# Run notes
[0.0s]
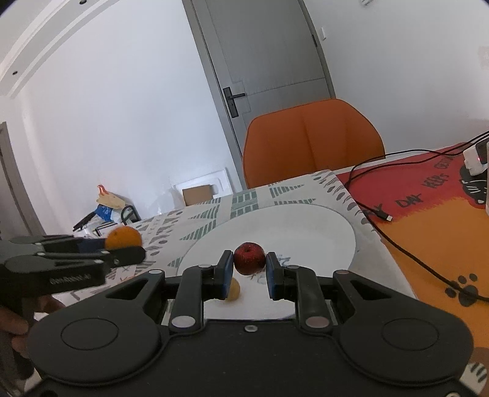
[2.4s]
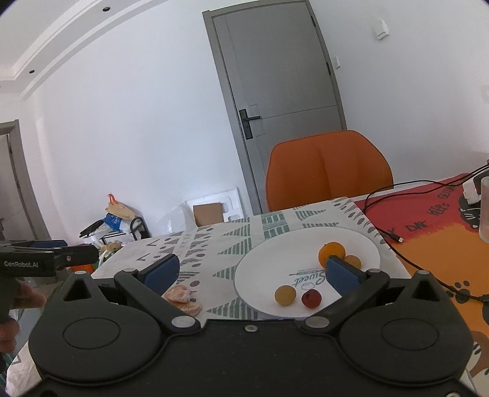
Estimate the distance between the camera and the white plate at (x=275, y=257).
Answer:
1.2 ft.
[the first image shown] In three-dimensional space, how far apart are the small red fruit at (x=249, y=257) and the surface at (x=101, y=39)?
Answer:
7.5 ft.
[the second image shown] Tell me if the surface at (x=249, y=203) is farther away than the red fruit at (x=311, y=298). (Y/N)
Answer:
Y.
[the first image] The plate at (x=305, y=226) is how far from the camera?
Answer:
0.9 ft.
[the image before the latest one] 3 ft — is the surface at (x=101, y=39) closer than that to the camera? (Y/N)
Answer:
N.
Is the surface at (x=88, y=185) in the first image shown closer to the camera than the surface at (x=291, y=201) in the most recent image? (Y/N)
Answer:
N.
